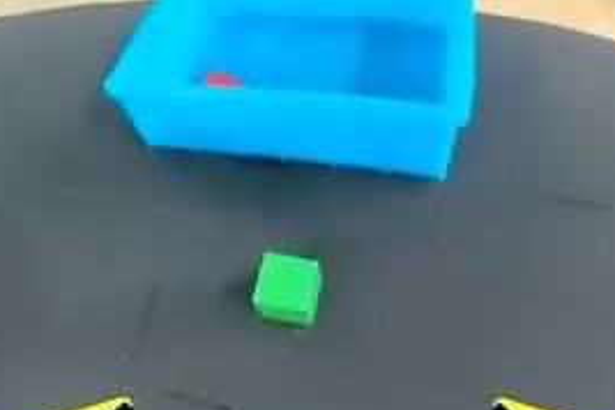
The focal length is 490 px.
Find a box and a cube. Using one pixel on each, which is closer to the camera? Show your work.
Box: pixel (289, 127), depth ≈ 29.0 cm
Cube: pixel (289, 286), depth ≈ 26.0 cm
Comparison: 26.0 < 29.0
Answer: cube
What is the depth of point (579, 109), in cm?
32.8
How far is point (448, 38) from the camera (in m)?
0.364
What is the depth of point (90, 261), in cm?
31.0
